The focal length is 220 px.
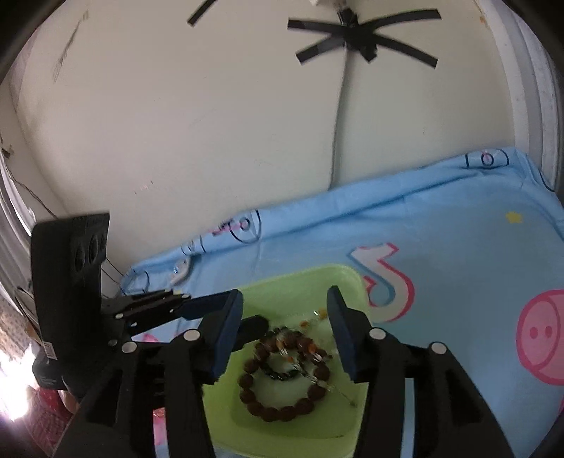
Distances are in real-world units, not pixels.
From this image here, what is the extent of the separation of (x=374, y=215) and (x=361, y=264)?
0.09 m

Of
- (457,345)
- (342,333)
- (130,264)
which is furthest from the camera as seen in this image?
(130,264)

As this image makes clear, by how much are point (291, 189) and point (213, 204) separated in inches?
6.41

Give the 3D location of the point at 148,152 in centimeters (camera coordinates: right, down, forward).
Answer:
(-27.3, -17.9, 34.9)

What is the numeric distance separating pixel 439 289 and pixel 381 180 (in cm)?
17.8

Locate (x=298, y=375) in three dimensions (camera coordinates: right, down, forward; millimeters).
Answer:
(14, 125, 175)

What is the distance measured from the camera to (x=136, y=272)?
25.07 inches

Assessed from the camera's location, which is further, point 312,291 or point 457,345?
point 312,291

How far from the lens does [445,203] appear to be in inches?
8.84

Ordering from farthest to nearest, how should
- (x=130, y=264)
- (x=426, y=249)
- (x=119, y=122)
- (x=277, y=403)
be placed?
(x=130, y=264), (x=119, y=122), (x=426, y=249), (x=277, y=403)

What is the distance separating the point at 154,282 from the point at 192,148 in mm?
388

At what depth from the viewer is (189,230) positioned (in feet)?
1.57

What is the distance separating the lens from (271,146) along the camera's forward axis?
31.4cm

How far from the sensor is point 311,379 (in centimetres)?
15.9

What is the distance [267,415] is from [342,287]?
0.14m

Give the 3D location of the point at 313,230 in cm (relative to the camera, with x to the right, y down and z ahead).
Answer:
(4.6, -1.6, 33.8)

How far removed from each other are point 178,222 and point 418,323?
49.2 centimetres

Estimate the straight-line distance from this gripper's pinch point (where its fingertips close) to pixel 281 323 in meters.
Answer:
0.12

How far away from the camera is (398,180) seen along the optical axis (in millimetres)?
272

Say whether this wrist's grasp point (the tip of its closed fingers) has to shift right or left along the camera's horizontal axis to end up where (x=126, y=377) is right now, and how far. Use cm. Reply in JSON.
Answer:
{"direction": "left", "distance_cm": 5.5}

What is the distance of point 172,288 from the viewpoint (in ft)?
1.45

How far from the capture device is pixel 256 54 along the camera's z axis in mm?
216

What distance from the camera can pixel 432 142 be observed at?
24.7cm

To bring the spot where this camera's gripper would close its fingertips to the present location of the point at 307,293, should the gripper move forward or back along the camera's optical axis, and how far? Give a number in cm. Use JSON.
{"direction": "forward", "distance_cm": 8.8}

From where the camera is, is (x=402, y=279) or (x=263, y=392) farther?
(x=402, y=279)

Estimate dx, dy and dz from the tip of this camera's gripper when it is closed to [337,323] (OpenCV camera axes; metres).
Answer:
(0.024, 0.003, -0.034)
